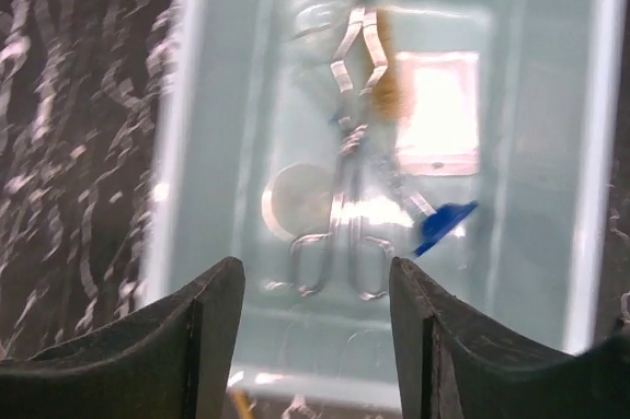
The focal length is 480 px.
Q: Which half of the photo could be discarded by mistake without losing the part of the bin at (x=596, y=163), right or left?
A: left
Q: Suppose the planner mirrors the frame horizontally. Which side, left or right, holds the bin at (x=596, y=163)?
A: left
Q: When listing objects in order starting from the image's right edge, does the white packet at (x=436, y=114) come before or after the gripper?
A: before
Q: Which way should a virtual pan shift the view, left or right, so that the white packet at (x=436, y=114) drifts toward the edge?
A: left
